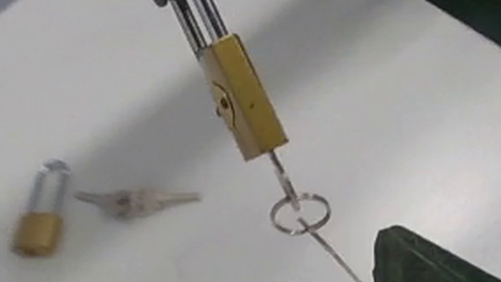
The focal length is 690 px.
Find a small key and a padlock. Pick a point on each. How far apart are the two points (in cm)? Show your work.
Small key: pixel (124, 203), depth ≈ 43.3 cm
Padlock: pixel (37, 235), depth ≈ 43.3 cm
Difference across the image ≈ 5.8 cm
Depth difference = 43.3 - 43.3 = 0.0 cm
Total distance = √(difference across the image² + depth difference²) = √(5.8² + 0.0²) = 5.8 cm
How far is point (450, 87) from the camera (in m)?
0.407
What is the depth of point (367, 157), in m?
0.398
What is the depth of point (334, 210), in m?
0.386
